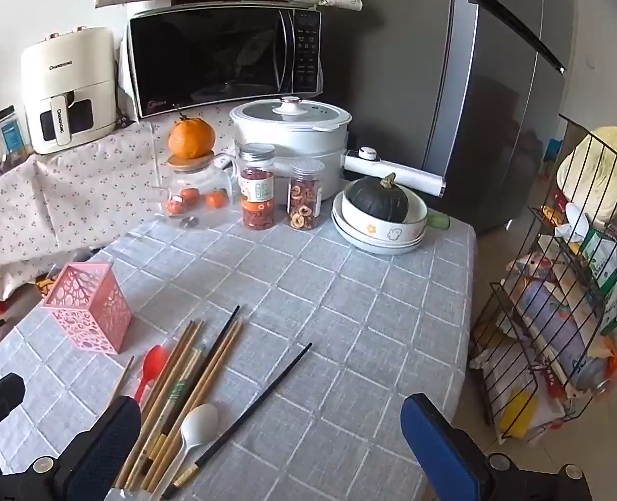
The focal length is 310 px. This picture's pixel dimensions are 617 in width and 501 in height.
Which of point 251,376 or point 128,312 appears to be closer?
point 251,376

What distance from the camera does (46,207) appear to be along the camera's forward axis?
546mm

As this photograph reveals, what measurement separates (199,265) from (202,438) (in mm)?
277

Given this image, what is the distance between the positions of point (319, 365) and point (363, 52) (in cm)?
84.8

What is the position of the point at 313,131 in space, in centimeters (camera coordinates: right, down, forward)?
(1.2, -20.6, 51.3)

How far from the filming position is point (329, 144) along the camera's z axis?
54.6 centimetres

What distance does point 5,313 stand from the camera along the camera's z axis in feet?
2.021

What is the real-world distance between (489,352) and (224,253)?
1.861 ft

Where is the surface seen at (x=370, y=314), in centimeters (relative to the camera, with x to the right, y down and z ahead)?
(8.7, 8.7, 42.4)

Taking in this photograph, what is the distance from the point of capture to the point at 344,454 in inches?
10.62

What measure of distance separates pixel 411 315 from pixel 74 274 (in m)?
0.471

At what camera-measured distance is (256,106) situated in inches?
23.96

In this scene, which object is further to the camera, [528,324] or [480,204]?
[480,204]

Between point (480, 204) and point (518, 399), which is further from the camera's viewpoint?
point (480, 204)

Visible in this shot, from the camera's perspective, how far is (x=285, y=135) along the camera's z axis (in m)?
0.511

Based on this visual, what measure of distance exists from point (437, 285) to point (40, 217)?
863 mm

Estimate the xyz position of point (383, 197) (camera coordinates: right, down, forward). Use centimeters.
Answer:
(11.8, -8.7, 48.0)

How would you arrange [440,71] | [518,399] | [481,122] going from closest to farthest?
[518,399] → [440,71] → [481,122]

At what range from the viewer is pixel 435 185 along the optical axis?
1.846 ft

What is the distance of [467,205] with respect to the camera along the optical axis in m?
0.897

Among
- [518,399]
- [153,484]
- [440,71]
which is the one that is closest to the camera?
[153,484]

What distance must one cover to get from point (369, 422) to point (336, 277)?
8.93 inches

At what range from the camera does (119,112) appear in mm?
614
